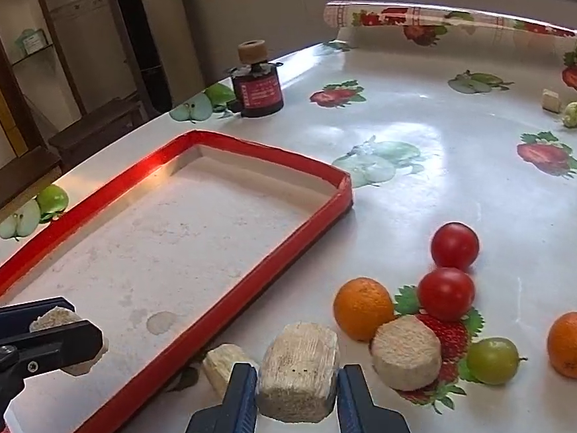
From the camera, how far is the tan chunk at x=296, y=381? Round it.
11 cm
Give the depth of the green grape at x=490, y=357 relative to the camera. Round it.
19 cm
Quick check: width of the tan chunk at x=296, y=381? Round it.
2 cm
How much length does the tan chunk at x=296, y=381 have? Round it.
3 cm
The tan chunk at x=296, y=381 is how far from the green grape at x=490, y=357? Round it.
13 cm
